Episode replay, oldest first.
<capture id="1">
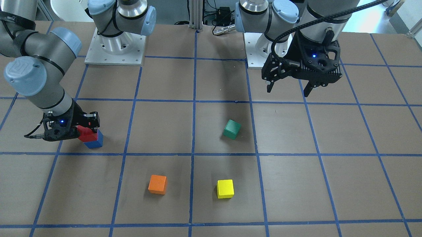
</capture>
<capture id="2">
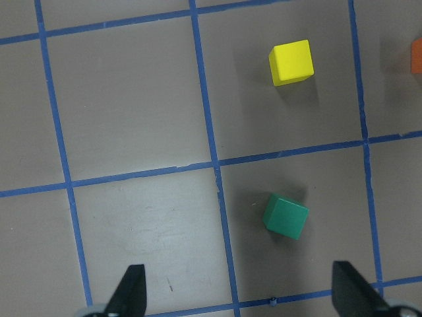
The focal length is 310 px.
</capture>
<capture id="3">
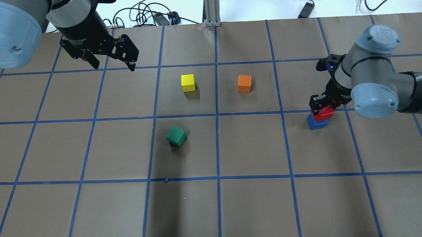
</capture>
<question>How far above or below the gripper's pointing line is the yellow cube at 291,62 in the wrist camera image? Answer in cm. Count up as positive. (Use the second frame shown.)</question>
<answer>16.4</answer>
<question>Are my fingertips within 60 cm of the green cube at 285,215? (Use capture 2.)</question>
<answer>Yes.</answer>
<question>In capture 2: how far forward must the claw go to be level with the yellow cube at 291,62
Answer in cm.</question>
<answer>28.9</answer>
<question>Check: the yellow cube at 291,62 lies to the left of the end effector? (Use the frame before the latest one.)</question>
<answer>No.</answer>
